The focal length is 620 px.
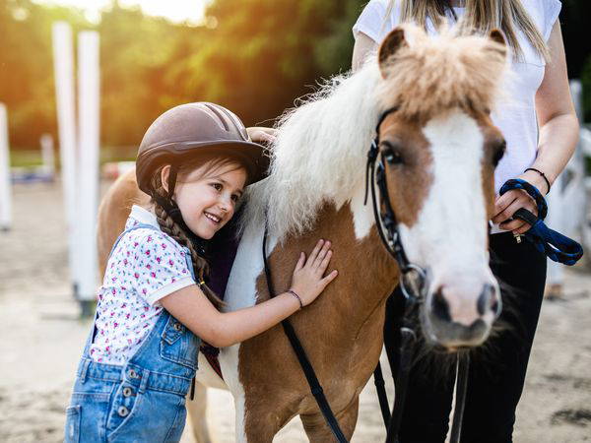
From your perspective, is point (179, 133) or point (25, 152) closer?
point (179, 133)

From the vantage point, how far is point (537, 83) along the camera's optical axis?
69.9 inches

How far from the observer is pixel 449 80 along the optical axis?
4.47 feet

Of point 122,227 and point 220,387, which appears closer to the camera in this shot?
point 220,387

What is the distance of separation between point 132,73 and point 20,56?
7287 mm

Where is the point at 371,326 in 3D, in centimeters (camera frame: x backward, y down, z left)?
(-190, 32, -23)

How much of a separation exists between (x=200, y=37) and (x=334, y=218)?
22270mm

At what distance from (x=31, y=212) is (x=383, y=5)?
1386 cm

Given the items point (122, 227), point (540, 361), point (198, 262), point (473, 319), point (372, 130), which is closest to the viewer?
point (473, 319)

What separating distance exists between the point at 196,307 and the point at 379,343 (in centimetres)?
62

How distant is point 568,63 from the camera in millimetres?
14078

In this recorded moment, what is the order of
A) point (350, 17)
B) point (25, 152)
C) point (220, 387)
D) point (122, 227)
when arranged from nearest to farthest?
point (220, 387)
point (122, 227)
point (350, 17)
point (25, 152)

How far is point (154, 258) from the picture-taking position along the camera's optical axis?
1746mm

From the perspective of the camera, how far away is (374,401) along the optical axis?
3.92 m

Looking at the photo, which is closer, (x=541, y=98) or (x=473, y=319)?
(x=473, y=319)

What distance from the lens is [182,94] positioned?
23906mm

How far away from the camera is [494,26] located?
175cm

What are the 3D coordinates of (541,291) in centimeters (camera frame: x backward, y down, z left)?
(-189, 22, -75)

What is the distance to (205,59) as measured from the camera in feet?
65.4

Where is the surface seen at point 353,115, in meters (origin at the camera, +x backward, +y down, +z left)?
(-1.57, -0.27, -0.15)

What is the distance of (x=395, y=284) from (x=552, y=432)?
7.45 ft

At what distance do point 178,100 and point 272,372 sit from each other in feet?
78.6

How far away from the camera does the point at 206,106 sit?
202cm
